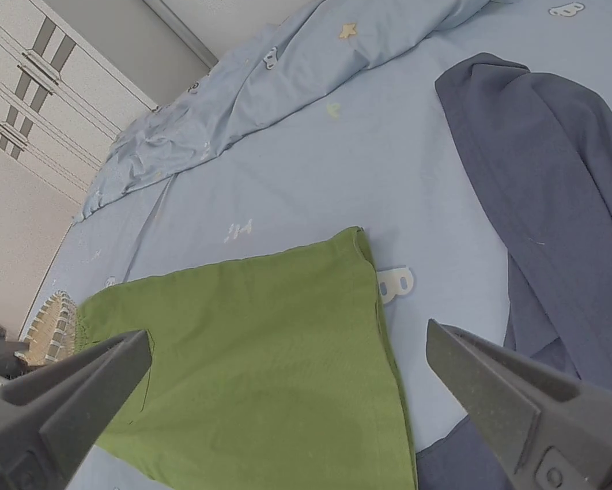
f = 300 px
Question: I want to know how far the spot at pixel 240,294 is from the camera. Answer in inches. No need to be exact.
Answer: 13 in

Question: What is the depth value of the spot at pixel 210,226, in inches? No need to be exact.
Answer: 18 in

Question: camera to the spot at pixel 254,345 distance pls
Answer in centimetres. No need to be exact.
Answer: 28 cm

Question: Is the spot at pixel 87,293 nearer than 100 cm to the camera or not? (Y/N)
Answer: Y

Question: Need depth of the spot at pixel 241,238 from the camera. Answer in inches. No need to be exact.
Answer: 16 in

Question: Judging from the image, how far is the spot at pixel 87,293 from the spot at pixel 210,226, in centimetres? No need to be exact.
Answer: 45 cm

